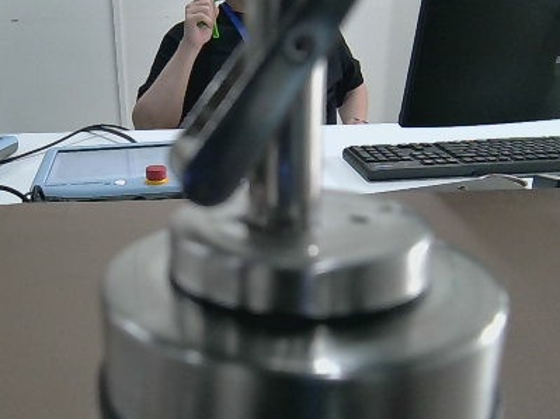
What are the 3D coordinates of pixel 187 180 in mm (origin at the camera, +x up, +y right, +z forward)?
(8, -24, 166)

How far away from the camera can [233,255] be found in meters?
0.165

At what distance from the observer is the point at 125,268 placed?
0.655 feet

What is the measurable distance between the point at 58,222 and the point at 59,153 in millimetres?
489

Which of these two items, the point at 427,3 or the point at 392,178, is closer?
the point at 427,3

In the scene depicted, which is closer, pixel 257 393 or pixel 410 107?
pixel 257 393

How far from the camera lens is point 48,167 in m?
0.946

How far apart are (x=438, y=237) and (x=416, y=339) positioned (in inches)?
14.58

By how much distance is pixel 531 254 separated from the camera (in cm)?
52.2

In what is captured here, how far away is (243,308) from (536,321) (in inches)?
12.38

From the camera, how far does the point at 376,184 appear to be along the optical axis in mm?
988

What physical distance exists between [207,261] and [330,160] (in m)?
0.942

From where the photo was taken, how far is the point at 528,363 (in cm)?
38.1

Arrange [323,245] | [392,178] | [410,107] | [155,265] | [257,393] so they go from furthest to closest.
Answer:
[392,178], [410,107], [155,265], [323,245], [257,393]

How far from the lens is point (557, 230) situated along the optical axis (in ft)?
1.855

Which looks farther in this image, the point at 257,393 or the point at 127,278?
the point at 127,278

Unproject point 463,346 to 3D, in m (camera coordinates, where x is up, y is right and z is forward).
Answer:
(-0.042, 0.055, 0.201)

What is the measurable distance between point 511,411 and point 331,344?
21.6 cm

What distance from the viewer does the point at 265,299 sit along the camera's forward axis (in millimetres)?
162

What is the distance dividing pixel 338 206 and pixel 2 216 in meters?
0.449

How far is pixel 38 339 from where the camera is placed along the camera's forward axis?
382 millimetres

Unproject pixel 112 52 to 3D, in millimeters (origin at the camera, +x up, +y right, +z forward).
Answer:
(585, -621, 2395)

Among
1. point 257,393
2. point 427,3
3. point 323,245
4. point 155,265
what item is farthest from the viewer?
point 427,3
